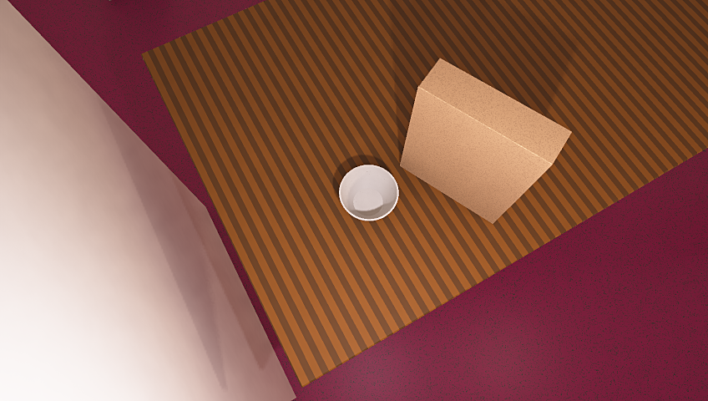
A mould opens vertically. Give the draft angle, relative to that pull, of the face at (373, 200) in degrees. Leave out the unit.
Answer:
90
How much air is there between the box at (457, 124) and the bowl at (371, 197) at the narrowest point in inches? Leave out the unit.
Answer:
1.6
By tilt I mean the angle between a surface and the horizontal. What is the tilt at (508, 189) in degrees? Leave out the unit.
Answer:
90
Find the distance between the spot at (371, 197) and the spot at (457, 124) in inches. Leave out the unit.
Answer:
9.6
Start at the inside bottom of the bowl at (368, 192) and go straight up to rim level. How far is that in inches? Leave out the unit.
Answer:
1.9
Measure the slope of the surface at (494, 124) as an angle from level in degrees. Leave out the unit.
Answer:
1
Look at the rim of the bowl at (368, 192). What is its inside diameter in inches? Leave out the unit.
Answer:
3.7
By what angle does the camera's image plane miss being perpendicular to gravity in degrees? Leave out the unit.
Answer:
19
